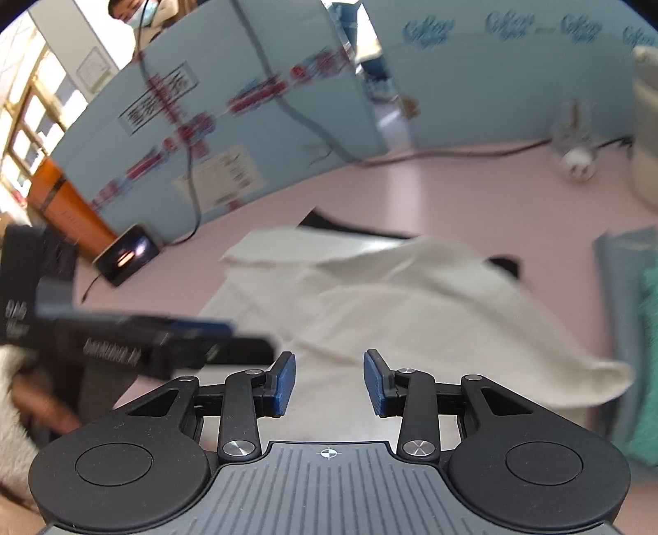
[request] Straight-line distance, pixel column 332, row 288 to pixel column 90, row 143 (cm)?
[reply] 41.9
[request] Give me the difference in range between pixel column 316, row 155 and pixel column 332, row 288, the first being farther. Report lengths in cm.
[reply] 11.9
[request] Which of these two is further from the camera: pixel column 312, row 362, pixel column 90, row 143?
[reply] pixel column 90, row 143
[request] Check if pixel column 266, row 73 is closer to camera than pixel column 268, row 436. (yes/no)
[reply] no
[request] Tell me how far into the scene pixel column 522, row 52 sits, measured from the camera. Report lengths in cm.
[reply] 19.7
[request] Give the 3D distance separating pixel column 266, row 73 and pixel column 316, row 155. Report lengths in cm.
[reply] 12.6
[request] how far away is pixel column 312, row 362 from pixel column 522, row 52
Report lengths in cm.
[reply] 35.7
